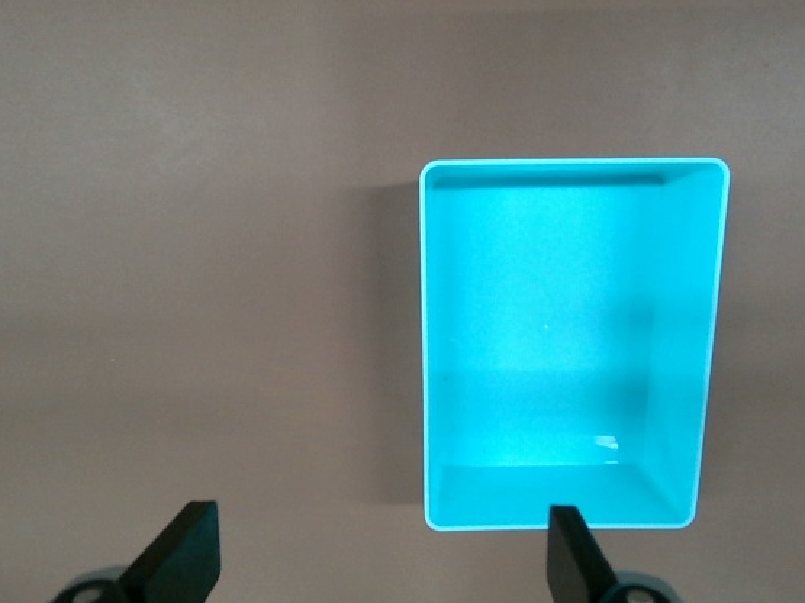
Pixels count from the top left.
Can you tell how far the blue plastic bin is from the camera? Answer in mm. 547 mm
